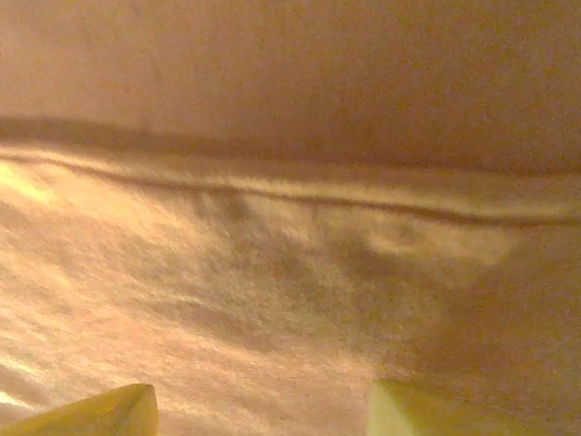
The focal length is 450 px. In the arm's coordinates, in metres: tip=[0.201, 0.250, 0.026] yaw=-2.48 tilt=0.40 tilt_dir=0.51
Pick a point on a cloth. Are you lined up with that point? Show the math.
Cloth: at (254, 288)
Where the gripper would land: (281, 368)
Error right in the picture ≈ -0.005 m
Error up in the picture ≈ 0.021 m
Picture right, in the arm's axes = (cos(yaw), sin(yaw)) = (cos(-2.48), sin(-2.48)) = (-0.789, -0.614)
Picture up, in the arm's axes = (-sin(yaw), cos(yaw)) = (0.614, -0.789)
Move = error right * picture right + error up * picture up = -0.005 * (-0.789, -0.614) + 0.021 * (0.614, -0.789) = (0.017, -0.013) m
Goal = tip + move = (0.201, 0.250) + (0.017, -0.013) = (0.218, 0.237) m
Distance to move = sqrt(0.017^2 + (-0.013)^2) = 0.021 m
Lined up (within 0.02 m)? 0.021 >= 0.02, so no
